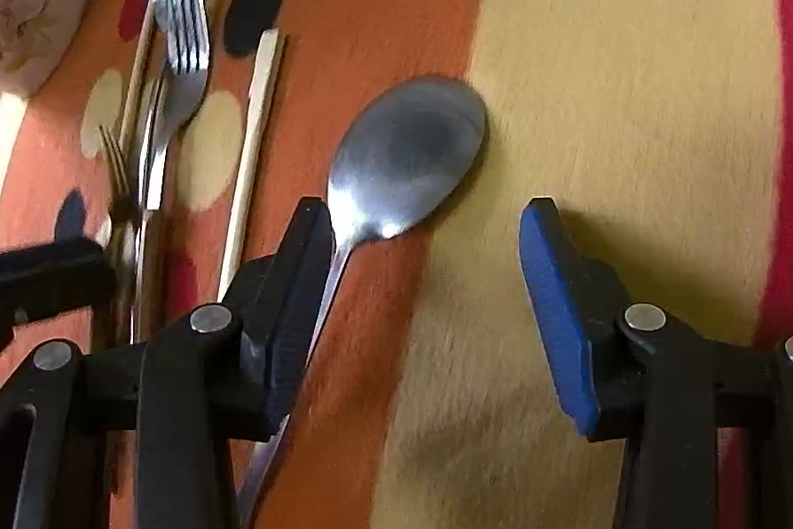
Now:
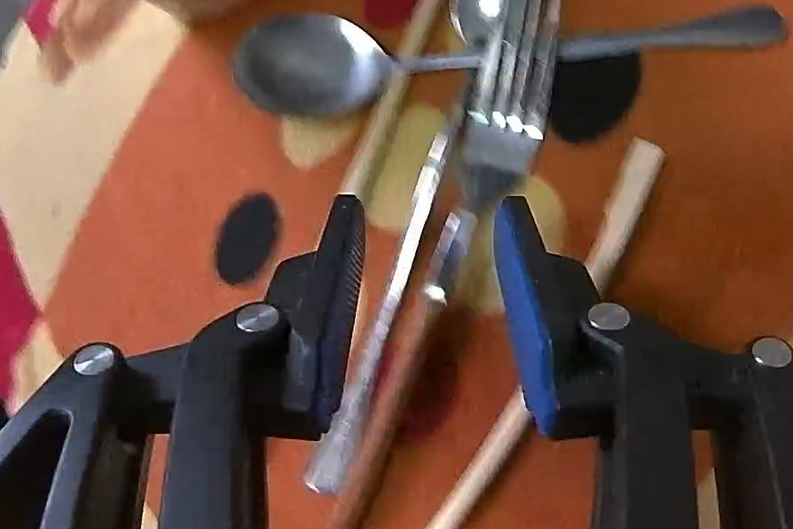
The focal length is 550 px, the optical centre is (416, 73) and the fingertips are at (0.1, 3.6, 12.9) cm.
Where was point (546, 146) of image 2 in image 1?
[218, 68]
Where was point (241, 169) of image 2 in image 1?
[61, 180]
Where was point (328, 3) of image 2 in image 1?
[100, 40]
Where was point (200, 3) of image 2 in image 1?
[23, 74]
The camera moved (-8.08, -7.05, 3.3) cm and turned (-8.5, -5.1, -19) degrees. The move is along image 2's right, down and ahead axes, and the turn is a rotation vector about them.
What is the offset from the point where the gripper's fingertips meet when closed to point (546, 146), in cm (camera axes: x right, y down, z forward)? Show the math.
Match in image 1: (218, 68)
Lens distortion: small
With the camera's turn undone = (218, 68) rotated by (8.5, 5.1, 19) degrees = (293, -68)
Disparity in x = 293 - 546 = -253 px
Pixels from centre = 293 - 416 = -123 px
Depth = (focal length · move right - pixels from centre · move ahead) / disparity = (550 · (-8.08) - (-123) · 3.3) / (-253) = (-4444 - (-405.9)) / (-253) = -4038.1 / (-253) = 16.0 cm
Right of the camera ≈ 3.9 cm
Down from the camera ≈ 2.2 cm
From the fingertips = (right, down, depth) - fingertips = (3.9, 2.2, 16.0) - (0.1, 3.6, 12.9) = (3.8, -1.4, 3.1) cm
Would closing now pinch that exact spot? no
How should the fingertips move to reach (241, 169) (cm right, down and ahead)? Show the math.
Match in image 1: (61, 180)
Lens distortion: noticeable, but triangulation still works here
With the camera's turn undone = (61, 180) rotated by (8.5, 5.1, 19) degrees = (125, -11)
Disparity in y = -11 - 169 = -180 px
Pixels from centre = -11 - 73 = -84 px
Depth = (focal length · move down - pixels from centre · move ahead) / disparity = (550 · (-7.05) - (-84) · 3.3) / (-180) = (-3877.5 - (-277.2)) / (-180) = -3600.3 / (-180) = 20.0 cm
Right of the camera ≈ -6.7 cm
Down from the camera ≈ 3.7 cm
From the fingertips = (right, down, depth) - fingertips = (-6.7, 3.7, 20.0) - (0.1, 3.6, 12.9) = (-6.8, 0.1, 7.1) cm
Would closing now pinch that exact spot? no
